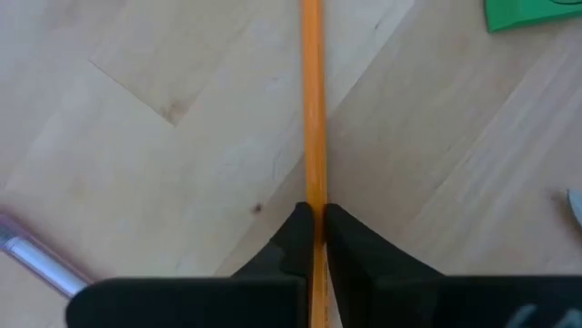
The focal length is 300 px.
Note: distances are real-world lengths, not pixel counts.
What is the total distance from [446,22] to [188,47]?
0.094 metres

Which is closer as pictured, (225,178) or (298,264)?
(298,264)

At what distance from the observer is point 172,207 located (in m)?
0.113

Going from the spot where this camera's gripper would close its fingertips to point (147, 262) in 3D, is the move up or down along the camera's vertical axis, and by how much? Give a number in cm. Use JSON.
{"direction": "down", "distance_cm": 1.9}

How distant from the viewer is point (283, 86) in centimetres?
10.8

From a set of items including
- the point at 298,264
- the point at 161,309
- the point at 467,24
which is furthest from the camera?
the point at 467,24

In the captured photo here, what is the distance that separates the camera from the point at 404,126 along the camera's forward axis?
104 millimetres

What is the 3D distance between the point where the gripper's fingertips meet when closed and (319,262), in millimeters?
16

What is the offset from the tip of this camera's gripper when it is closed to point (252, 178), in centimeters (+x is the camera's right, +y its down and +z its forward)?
(-2.5, -1.5, 0.1)

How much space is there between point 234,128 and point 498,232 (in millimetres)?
102

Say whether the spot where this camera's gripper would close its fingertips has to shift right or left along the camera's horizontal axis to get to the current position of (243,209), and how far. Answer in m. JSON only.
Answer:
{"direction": "left", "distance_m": 0.029}

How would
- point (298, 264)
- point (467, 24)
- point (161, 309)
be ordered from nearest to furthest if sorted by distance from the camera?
point (161, 309) < point (298, 264) < point (467, 24)

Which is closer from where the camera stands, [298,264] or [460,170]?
[298,264]

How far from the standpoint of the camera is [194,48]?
11.1cm

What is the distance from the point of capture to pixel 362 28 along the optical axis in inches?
4.14

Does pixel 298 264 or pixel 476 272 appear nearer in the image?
pixel 298 264

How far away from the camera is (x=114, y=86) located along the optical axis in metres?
0.115

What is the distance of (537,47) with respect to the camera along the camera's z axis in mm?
100

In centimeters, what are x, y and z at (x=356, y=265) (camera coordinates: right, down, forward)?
(1.5, 2.3, 6.8)

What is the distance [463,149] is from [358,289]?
0.067 metres

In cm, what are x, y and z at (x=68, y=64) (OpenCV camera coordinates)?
(-9.0, -4.1, 11.6)

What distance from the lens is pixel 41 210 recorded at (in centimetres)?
11.9

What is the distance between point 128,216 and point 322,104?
87mm

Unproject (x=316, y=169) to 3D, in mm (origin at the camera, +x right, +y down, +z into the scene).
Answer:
(8, 1, 105)

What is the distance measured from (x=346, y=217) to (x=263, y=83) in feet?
0.186

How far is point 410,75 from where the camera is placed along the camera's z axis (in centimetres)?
10.4

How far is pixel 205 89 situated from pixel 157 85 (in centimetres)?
1.9
